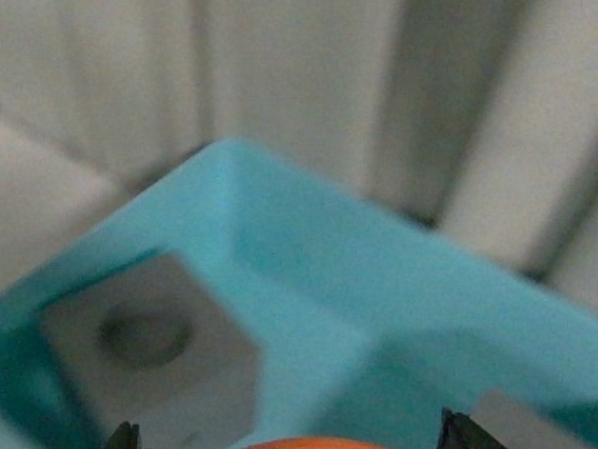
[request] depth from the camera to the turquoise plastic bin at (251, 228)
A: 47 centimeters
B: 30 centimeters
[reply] A
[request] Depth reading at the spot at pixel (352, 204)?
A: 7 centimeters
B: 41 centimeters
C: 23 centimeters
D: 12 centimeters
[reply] B
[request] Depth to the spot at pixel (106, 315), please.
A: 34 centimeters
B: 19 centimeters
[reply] A
